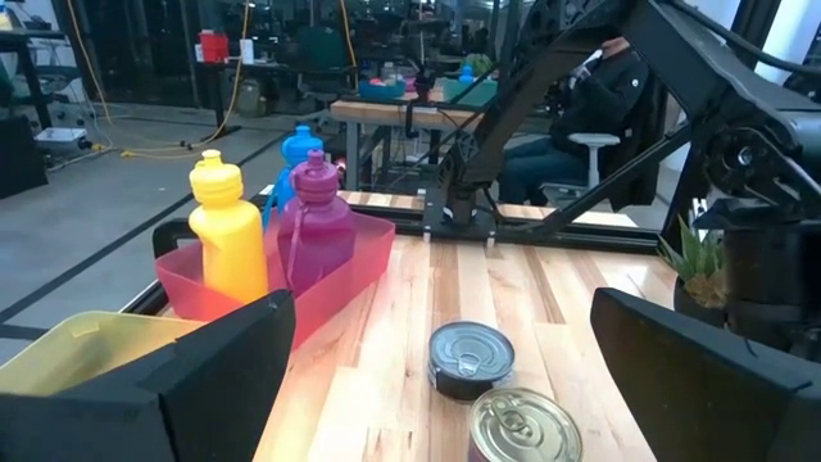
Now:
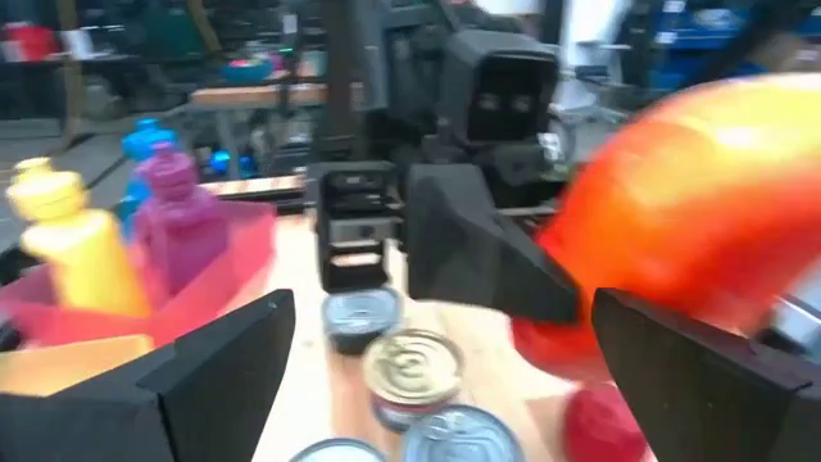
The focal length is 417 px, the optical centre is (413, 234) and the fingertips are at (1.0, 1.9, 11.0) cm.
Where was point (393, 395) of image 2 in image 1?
[498, 460]
